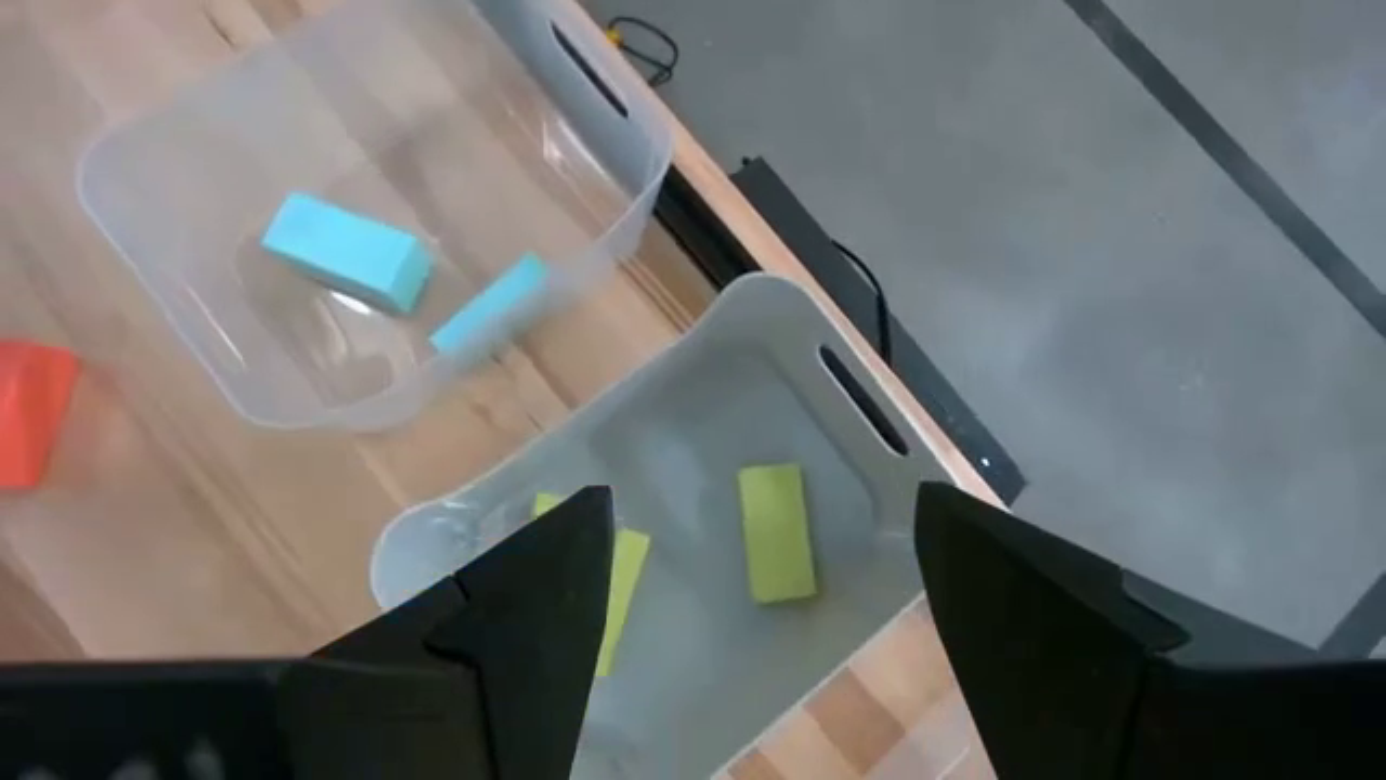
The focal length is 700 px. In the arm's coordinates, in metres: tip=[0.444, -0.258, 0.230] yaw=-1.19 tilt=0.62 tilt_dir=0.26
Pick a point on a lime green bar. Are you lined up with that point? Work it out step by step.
Lime green bar: at (633, 542)
Spot straight below the gripper: (685, 553)
Error right in the picture ≈ -0.025 m
Error up in the picture ≈ 0.003 m
Picture right, in the arm's axes = (cos(yaw), sin(yaw)) = (cos(-1.19), sin(-1.19)) = (0.372, -0.928)
Picture up, in the arm's axes = (-sin(yaw), cos(yaw)) = (0.928, 0.372)
Move = error right × picture right + error up × picture up = -0.025 × (0.372, -0.928) + 0.003 × (0.928, 0.372) = (-0.007, 0.024) m
Target = tip + move = (0.444, -0.258) + (-0.007, 0.024) = (0.437, -0.234) m
Length of the move = √((-0.007)² + 0.024²) = 0.025 m
Lined up (within 0.02 m)? 0.025 ≥ 0.02, so no
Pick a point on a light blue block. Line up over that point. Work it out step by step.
Light blue block: at (343, 248)
Spot straight below the gripper: (685, 553)
Error right in the picture ≈ -0.157 m
Error up in the picture ≈ 0.131 m
Picture right, in the arm's axes = (cos(yaw), sin(yaw)) = (cos(-1.19), sin(-1.19)) = (0.372, -0.928)
Picture up, in the arm's axes = (-sin(yaw), cos(yaw)) = (0.928, 0.372)
Move = error right × picture right + error up × picture up = -0.157 × (0.372, -0.928) + 0.131 × (0.928, 0.372) = (0.063, 0.194) m
Target = tip + move = (0.444, -0.258) + (0.063, 0.194) = (0.507, -0.064) m
Length of the move = √(0.063² + 0.194²) = 0.204 m
Lined up already (within 0.02 m)? 0.204 ≥ 0.02, so no
